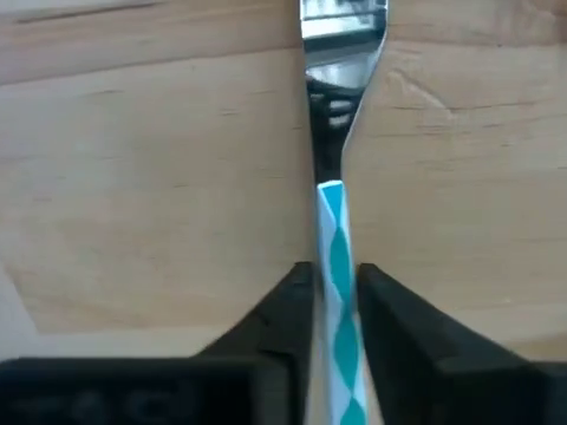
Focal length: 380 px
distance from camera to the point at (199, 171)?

About 10.4 centimetres

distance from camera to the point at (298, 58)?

About 8.5 centimetres

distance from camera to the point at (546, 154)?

About 9.4 centimetres

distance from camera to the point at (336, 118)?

About 8.7 centimetres

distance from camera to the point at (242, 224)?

About 10.9 centimetres

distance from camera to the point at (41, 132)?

About 10.3 centimetres

